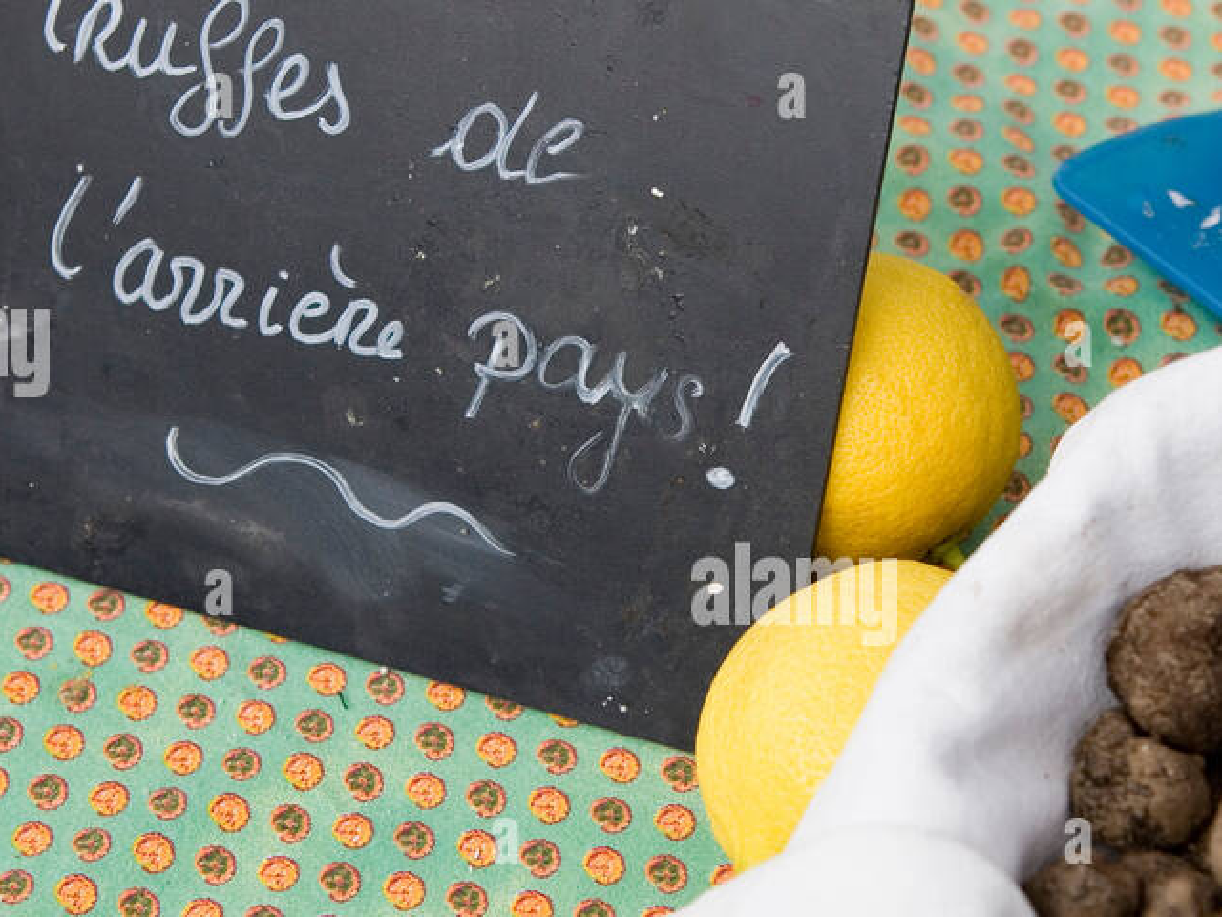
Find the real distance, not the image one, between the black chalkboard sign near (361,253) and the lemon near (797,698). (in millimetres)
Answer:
122 millimetres
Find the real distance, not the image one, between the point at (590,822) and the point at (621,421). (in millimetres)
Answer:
72 millimetres
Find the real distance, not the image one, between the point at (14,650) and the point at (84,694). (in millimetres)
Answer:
18 millimetres
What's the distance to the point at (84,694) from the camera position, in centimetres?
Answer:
57.6 centimetres
